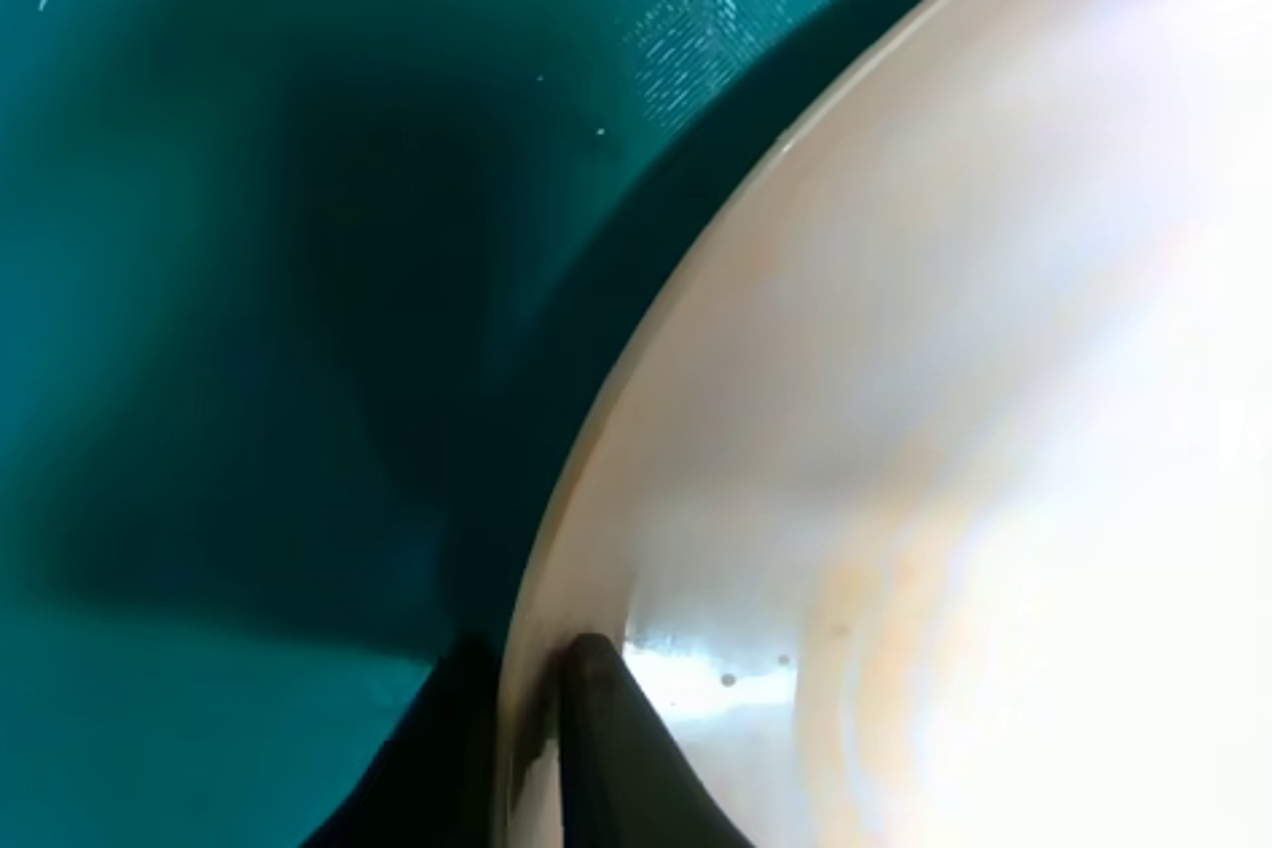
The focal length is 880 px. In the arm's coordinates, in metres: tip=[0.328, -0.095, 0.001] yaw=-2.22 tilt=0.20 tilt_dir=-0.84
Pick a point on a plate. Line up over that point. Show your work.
Plate: pixel (1013, 366)
Going straight down, the gripper lands at: (524, 676)
Offset right in the image ≈ 0.048 m
Offset up in the image ≈ 0.035 m
Image right, in the arm's axes = (cos(yaw), sin(yaw)) = (cos(-2.22), sin(-2.22)) = (-0.605, -0.797)
Image up, in the arm's axes = (-sin(yaw), cos(yaw)) = (0.797, -0.605)
Move = offset right * image right + offset up * image up = 0.048 * (-0.605, -0.797) + 0.035 * (0.797, -0.605) = (-0.001, -0.059) m
Target = tip + move = (0.328, -0.095) + (-0.001, -0.059) = (0.327, -0.154) m
Length of the move = sqrt((-0.001)^2 + (-0.059)^2) = 0.059 m
Lined up before moving (within 0.02 m)? 0.059 >= 0.02, so no
